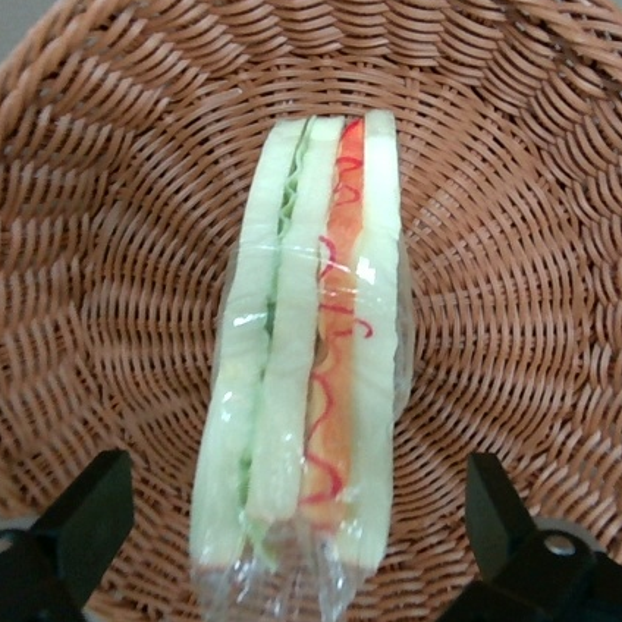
The vertical direction in the picture that takes the basket @ [575, 211] to the sandwich @ [305, 376] is down.
The basket @ [575, 211], as compared with the sandwich @ [305, 376], is found further to the right in the image.
toward the basket @ [575, 211], the camera-relative depth direction for the sandwich @ [305, 376]: farther
